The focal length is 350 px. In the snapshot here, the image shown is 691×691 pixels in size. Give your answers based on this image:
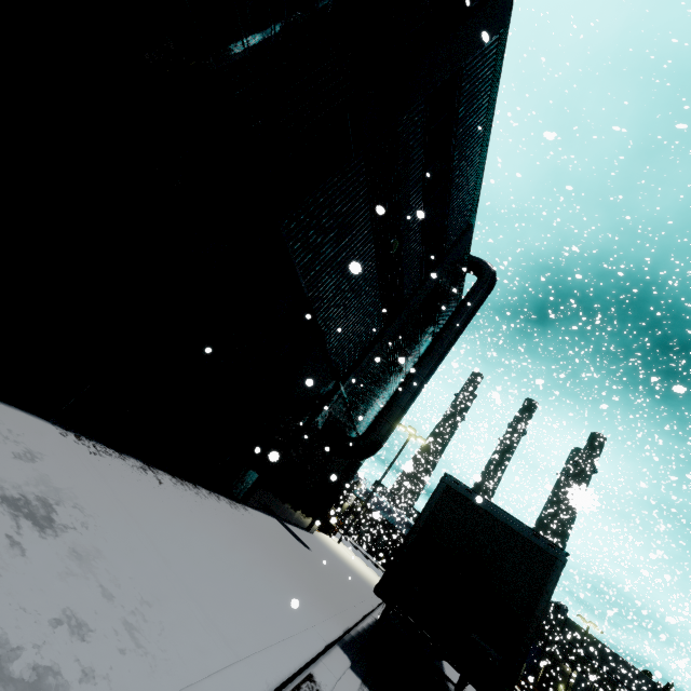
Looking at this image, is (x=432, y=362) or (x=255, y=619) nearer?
(x=255, y=619)

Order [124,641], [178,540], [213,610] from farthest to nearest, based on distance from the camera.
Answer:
[178,540], [213,610], [124,641]

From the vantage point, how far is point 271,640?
421cm

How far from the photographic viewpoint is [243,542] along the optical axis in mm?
7055

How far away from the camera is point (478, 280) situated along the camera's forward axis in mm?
17812

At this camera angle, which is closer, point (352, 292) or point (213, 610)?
point (213, 610)

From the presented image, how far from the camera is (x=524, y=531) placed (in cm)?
698

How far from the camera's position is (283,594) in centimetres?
609

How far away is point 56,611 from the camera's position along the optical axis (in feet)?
7.52

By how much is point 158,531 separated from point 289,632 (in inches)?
91.9

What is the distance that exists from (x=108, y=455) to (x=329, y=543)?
17994 millimetres

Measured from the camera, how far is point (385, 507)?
5972cm

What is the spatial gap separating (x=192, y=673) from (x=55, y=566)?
1357 millimetres

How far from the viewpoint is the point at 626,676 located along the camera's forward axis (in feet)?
134

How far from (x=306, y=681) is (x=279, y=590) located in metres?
1.82

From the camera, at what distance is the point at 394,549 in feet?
163

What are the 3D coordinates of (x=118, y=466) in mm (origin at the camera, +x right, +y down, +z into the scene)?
(-3595, 1921, 5465)

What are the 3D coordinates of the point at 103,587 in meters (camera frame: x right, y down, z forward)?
(-1.98, 1.98, 2.82)

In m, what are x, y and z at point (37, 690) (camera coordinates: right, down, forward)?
(-1.60, 1.79, 1.80)

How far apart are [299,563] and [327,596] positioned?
1.25 metres

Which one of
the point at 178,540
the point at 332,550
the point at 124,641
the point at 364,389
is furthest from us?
the point at 332,550

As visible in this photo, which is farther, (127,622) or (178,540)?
(178,540)

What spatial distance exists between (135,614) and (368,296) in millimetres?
9791
